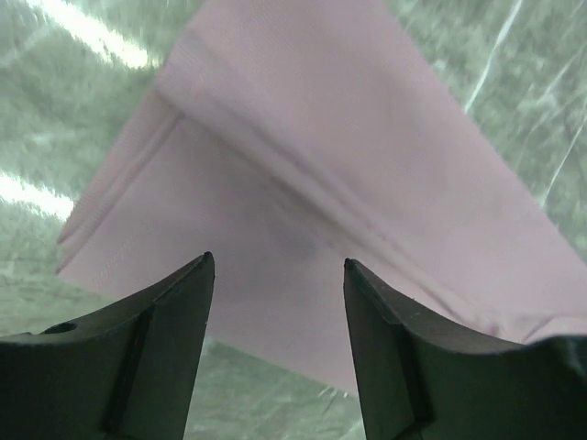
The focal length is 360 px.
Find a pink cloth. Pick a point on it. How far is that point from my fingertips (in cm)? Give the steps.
Where the fingertips would meet: pixel (277, 265), depth ≈ 14.9 cm
Pink cloth: pixel (294, 142), depth ≈ 18.9 cm
Ahead = object depth - fingertip depth = 18.9 - 14.9 = 4.0 cm
Right of the fingertips ≈ 0.7 cm
Down from the fingertips ≈ -6.0 cm
Distance = √(ahead² + right² + down²) = √(4.0² + 0.7² + (-6.0)²) = 7.2 cm
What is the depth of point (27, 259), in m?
0.162
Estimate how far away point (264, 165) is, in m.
0.187
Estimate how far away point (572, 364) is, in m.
0.033
